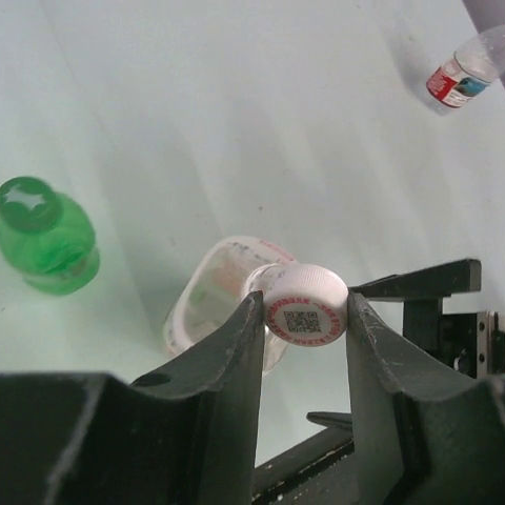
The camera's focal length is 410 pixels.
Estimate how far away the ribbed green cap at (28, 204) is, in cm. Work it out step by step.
True size ≈ 3.2 cm
Edges: (28, 177), (28, 231)
Size in the image = 231 - 177 = 54 px
Distance = focal length · true size / size in the image = 410 · 3.2 / 54 = 24.3 cm
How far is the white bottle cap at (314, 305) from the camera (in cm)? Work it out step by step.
True size ≈ 2.8 cm
Edges: (264, 303), (347, 307)
Size in the image = √((347 - 264)² + (307 - 303)²) = 83 px
Distance = focal length · true size / size in the image = 410 · 2.8 / 83 = 13.8 cm
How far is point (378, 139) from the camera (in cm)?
56.8
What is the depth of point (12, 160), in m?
0.375
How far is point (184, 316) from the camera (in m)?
0.252
